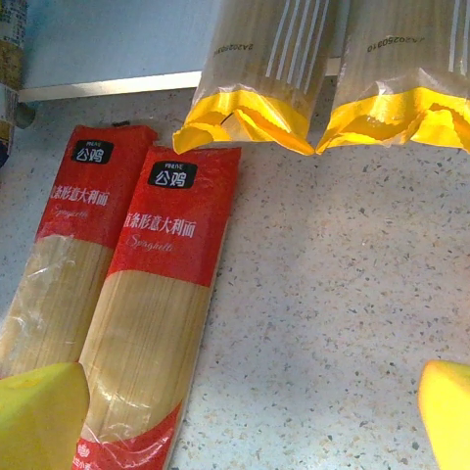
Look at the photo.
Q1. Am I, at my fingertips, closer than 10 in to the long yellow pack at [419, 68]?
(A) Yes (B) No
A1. (A)

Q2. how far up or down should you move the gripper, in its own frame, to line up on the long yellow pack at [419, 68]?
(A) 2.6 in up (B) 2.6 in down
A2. (A)

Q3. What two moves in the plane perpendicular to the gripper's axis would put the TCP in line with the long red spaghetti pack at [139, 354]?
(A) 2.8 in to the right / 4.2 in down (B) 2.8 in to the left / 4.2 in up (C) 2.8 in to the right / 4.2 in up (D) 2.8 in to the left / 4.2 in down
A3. (D)

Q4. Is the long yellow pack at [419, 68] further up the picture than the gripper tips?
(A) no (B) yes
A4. (B)

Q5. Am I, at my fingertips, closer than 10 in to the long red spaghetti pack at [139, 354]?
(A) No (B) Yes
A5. (B)

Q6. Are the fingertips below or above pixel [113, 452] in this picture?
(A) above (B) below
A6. (A)

